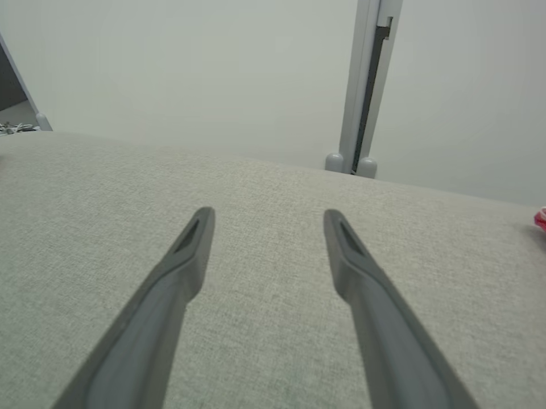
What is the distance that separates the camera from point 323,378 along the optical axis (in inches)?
6.00

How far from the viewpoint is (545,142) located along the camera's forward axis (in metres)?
0.457

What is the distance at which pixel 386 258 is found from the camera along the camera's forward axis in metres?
0.221

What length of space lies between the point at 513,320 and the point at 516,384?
0.148 feet

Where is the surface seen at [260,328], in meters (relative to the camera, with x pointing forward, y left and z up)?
(0.176, 0.008, -0.078)

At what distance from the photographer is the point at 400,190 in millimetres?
320

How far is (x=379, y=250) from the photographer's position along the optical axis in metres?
0.228

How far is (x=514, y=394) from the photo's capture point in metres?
0.143

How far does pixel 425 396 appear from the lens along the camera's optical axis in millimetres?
54

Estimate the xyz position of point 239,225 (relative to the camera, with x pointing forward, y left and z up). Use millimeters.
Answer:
(257, 31, -19)

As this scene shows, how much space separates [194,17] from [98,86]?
1.239 feet

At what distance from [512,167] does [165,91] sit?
29.87 inches

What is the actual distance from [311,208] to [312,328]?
13.0cm

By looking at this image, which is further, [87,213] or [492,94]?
[492,94]

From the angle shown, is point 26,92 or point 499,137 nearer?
point 499,137

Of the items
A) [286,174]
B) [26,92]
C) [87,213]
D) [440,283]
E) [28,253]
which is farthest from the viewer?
[26,92]

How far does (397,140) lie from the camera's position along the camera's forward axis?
1.812 feet

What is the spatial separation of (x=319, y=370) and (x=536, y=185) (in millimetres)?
593

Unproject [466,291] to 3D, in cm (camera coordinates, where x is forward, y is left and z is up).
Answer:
(19.6, -13.9, -6.2)

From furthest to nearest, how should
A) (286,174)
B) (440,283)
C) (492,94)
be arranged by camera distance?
(492,94) > (286,174) > (440,283)

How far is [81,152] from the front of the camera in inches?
15.95

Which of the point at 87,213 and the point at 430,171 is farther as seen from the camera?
the point at 430,171

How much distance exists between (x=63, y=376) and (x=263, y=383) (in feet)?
0.380
